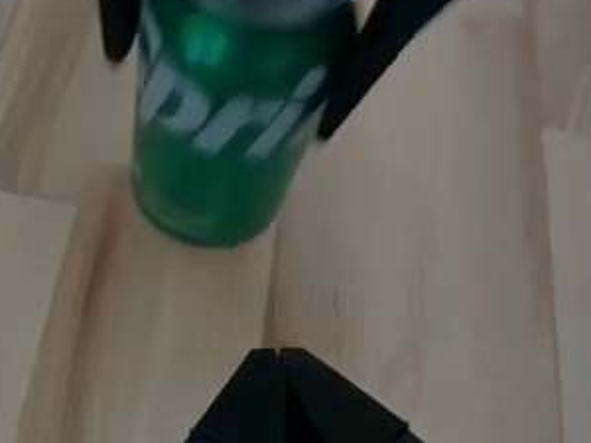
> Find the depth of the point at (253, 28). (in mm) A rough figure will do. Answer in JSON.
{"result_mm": 173}
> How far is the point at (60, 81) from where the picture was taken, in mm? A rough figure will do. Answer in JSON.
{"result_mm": 315}
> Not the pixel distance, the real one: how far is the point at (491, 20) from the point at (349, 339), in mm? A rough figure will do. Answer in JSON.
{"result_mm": 228}
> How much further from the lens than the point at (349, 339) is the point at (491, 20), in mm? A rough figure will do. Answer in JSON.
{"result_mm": 118}
